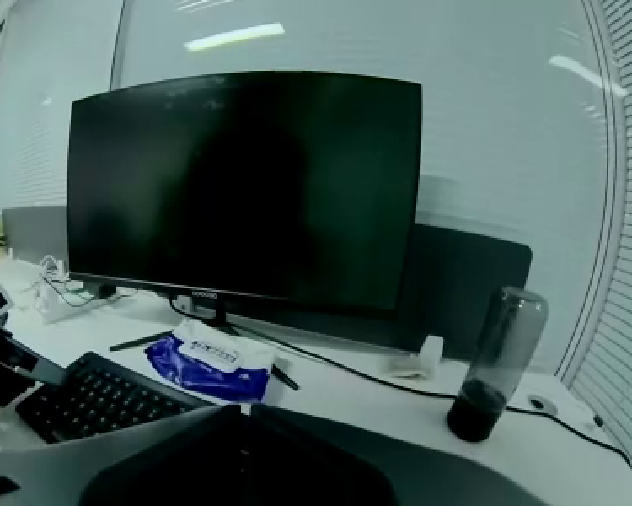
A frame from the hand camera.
Input: Would you say point (305, 61) lies more than 30 cm from where the camera is? (yes/no)
Output: Yes
Input: How far into the scene is point (440, 164), counting from the camera in centimetres? Number only.
Output: 49.5
Input: If I'm looking through this camera, how far away is point (96, 420) in centimetres? Number only.
Output: 16.6
Input: Give me the range from the camera to point (412, 314). Measure in centimetres. Number only.
Output: 48.1
Input: So how far away from us is point (321, 240) in this picture in centimetres? Number only.
Output: 38.0
Input: how far away is point (344, 188) from the camera in this shot
Measure in centimetres. Number only.
Output: 37.3
Input: Please compute the straight-line distance between point (321, 240) and point (305, 61). Measure in centimetres. Number only.
Output: 40.5
